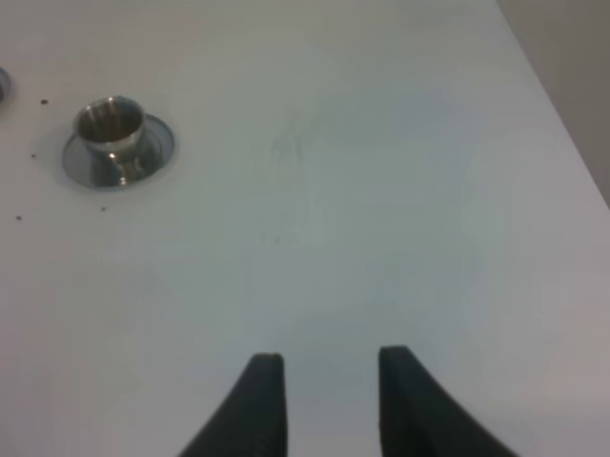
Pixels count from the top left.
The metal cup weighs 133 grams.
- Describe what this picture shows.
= A shiny metal cup sits on a round saucer towards the upper left of a mostly empty pale surface, with two dark gripper fingers at the bottom edge.
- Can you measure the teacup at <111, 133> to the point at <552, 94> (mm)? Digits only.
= 476
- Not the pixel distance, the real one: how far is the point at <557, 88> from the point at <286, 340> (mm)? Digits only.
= 441
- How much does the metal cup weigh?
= The metal cup weighs 133 grams.
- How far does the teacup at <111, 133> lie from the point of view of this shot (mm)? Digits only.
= 518
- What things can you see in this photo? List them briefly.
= Metal cup, round saucer, pale table, dark gripper fingers
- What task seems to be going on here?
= The gripper may be about to reach for the metal cup or its saucer, though it isn't holding anything yet.
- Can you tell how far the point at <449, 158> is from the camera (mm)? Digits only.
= 533
